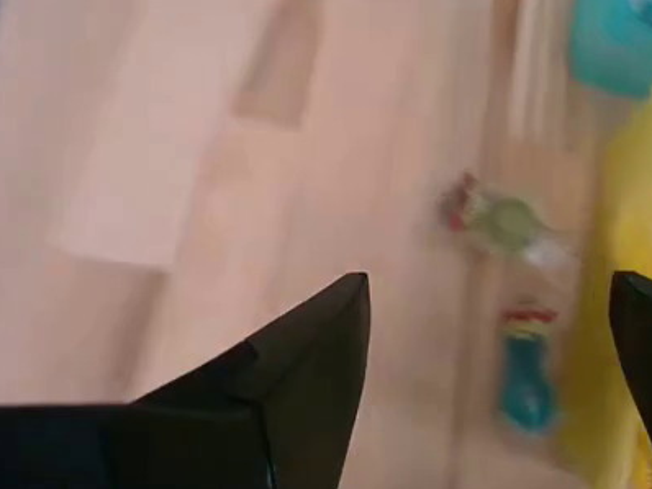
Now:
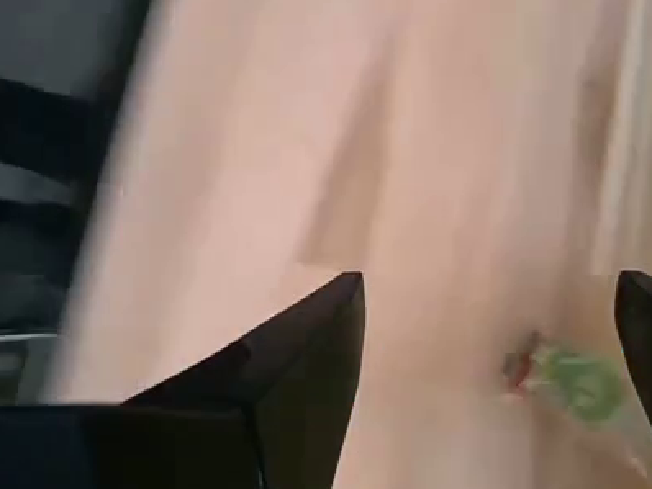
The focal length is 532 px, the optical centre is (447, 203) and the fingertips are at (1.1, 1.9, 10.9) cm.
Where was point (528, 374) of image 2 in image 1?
[461, 213]
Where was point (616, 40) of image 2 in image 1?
out of view
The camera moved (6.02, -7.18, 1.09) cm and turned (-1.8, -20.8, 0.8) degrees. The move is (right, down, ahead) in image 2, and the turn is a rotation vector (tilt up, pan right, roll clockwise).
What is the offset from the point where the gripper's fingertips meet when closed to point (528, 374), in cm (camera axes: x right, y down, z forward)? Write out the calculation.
In image 1: (461, 213)
Lens distortion: small
Corrected for the turn = (461, 213) rotated by (1.8, 20.8, -0.8) degrees = (665, 195)
Shift in y = 195 - 374 = -179 px
Pixels from centre = 195 - 203 = -8 px
Depth = (focal length * move down - pixels from centre * move ahead) / shift = (532 * (-7.18) - (-8) * 1.09) / (-179) = (-3819.76 - (-8.72)) / (-179) = -3811.04 / (-179) = 21.3 cm
Right of the camera = (x - centre x) * depth / focal length = (528 - 447) * 21.3 / 532 = 3.2 cm
Down from the camera = (y - centre y) * depth / focal length = (374 - 203) * 21.3 / 532 = 6.8 cm
Offset = (right, down, depth) - fingertips = (3.2, 6.8, 21.3) - (1.1, 1.9, 10.9) = (2.1, 4.9, 10.4) cm
Between the fingers? no
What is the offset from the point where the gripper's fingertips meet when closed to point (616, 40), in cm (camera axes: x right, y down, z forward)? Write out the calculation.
In image 1: out of view, so can't triangulate
Depth ~ 23.6 cm
Right of the camera = (x - centre x) * depth / focal length = (616 - 447) * 23.6 / 532 = 7.5 cm
Down from the camera = (y - centre y) * depth / focal length = (40 - 203) * 23.6 / 532 = -7.2 cm
Offset = (right, down, depth) - fingertips = (7.5, -7.2, 23.6) - (1.1, 1.9, 10.9) = (6.4, -9.1, 12.7) cm
Between the fingers? no
